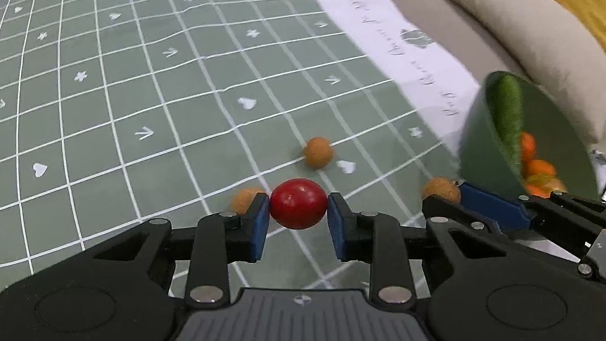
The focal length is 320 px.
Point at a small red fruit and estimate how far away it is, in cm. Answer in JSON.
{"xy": [298, 203], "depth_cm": 13.9}
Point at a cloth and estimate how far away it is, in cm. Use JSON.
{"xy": [128, 53], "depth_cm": 28.8}
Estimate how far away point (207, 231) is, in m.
0.090
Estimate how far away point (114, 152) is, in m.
0.222
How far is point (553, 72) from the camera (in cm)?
41.5
